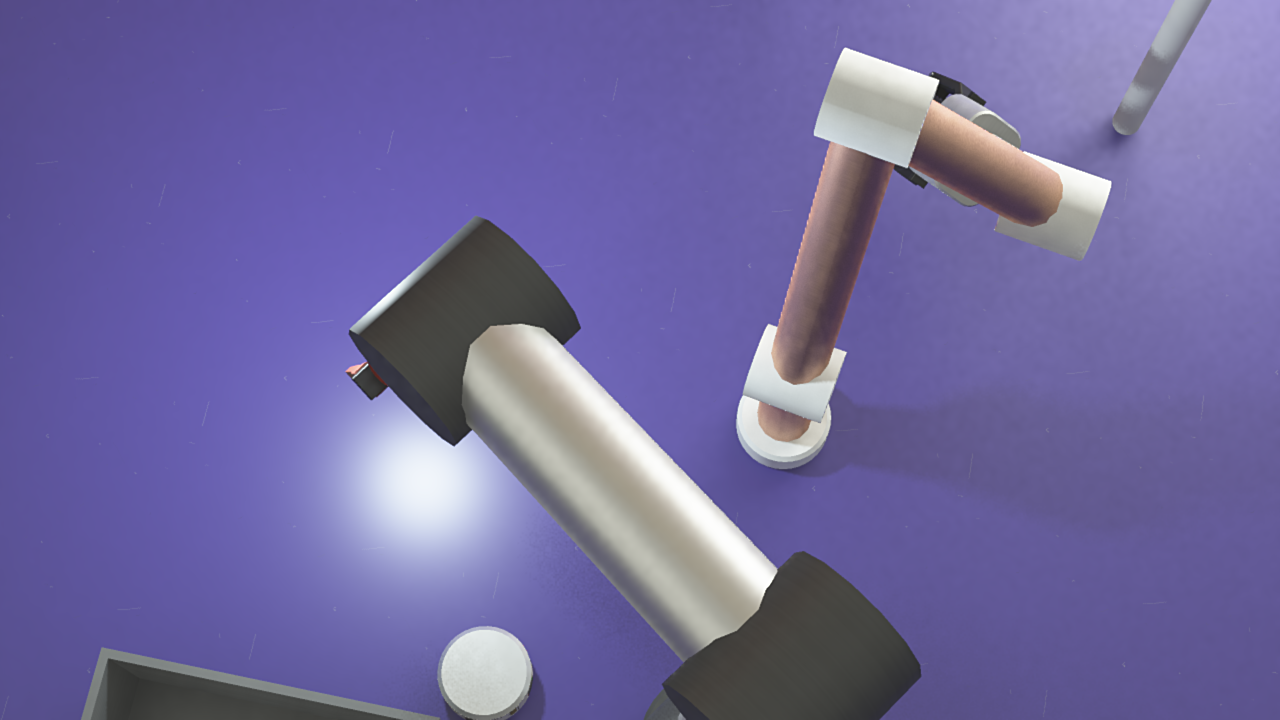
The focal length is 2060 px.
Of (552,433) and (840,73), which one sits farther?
(840,73)

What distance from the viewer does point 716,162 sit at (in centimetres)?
203.9

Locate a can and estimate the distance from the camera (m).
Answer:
[485,674], 1.854 m

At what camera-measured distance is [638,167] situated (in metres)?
2.04

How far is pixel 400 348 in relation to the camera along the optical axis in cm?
137.1

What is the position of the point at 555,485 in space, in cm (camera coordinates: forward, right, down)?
(133.4, -5.5, 8.1)

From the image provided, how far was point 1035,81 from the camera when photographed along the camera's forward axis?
6.773ft

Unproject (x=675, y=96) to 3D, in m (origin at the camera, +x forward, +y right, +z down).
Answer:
(2.060, 0.036, -0.264)

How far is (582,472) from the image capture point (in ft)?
4.34

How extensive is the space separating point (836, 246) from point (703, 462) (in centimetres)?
40.7

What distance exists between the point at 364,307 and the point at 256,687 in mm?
408

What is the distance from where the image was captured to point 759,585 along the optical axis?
1273 mm

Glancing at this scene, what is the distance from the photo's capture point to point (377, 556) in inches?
75.66

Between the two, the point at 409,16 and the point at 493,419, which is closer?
the point at 493,419

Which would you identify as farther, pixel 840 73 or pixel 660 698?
pixel 660 698

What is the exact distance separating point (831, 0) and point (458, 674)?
779 mm

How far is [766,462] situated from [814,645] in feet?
2.31

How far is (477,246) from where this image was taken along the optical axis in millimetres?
1398
